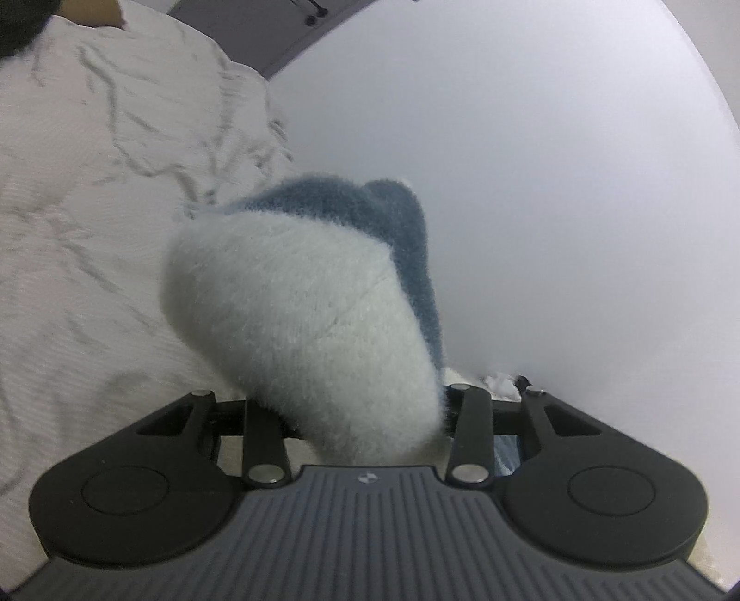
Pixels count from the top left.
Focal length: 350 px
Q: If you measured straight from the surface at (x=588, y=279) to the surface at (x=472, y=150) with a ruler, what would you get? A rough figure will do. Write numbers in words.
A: six hundred ninety-eight millimetres
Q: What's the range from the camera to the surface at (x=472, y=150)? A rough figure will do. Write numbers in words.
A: one thousand one hundred eighty-nine millimetres
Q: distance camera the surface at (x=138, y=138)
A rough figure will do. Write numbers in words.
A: three hundred sixty-five millimetres
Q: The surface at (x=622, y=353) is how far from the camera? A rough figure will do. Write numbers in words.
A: one thousand two hundred nineteen millimetres
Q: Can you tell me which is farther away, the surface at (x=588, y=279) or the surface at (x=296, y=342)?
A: the surface at (x=588, y=279)
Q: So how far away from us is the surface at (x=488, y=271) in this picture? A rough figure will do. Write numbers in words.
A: one thousand three hundred millimetres
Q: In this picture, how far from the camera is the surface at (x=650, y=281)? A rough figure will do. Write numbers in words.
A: one thousand one hundred eighteen millimetres
